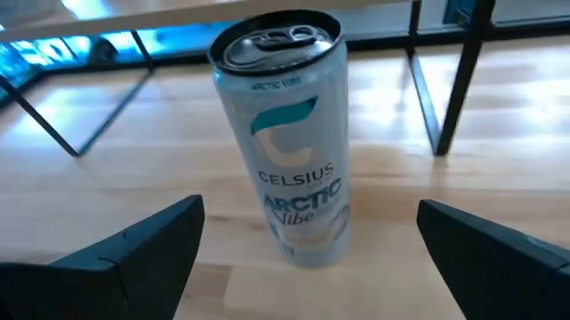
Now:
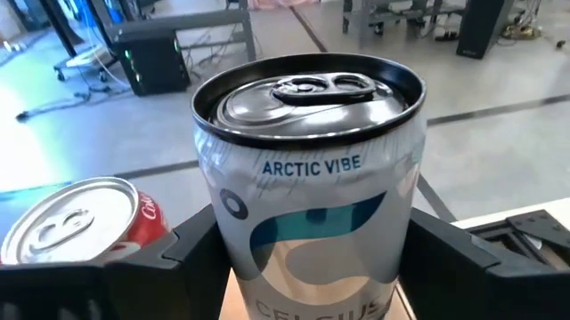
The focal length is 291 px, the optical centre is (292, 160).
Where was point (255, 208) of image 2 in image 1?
moved
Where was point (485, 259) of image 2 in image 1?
on the gripper
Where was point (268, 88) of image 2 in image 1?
moved
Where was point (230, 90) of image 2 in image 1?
moved
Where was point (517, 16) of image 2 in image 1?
out of view
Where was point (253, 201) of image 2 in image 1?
moved
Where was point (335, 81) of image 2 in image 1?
moved
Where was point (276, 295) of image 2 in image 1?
moved
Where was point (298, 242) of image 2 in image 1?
moved
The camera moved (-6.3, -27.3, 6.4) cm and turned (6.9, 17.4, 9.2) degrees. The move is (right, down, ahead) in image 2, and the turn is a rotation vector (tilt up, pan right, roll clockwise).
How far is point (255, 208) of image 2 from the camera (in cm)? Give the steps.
Same point in image 1: it moved, so can't triangulate
Depth ≈ 6.5 cm
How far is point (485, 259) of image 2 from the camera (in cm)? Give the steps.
Same point in image 1: it moves with the camera, so can't triangulate
Depth ≈ 6.4 cm
